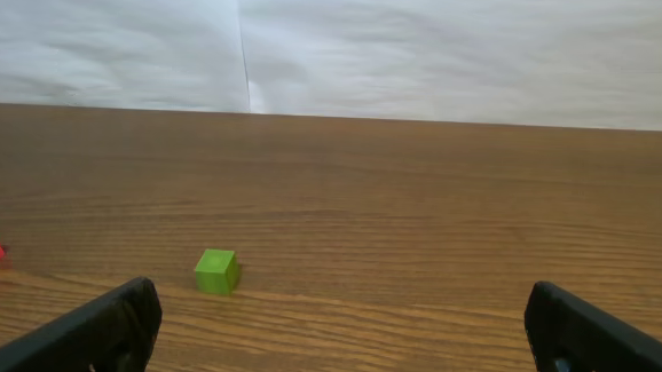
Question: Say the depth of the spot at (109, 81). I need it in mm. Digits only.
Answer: 660

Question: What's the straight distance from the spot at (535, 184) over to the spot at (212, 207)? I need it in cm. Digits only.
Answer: 39.0

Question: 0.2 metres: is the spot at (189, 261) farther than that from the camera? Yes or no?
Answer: Yes.

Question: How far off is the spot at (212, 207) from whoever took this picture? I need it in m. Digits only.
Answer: 0.425

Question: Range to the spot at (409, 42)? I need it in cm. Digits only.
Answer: 55.7

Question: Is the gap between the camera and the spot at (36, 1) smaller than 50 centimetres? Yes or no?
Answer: No.

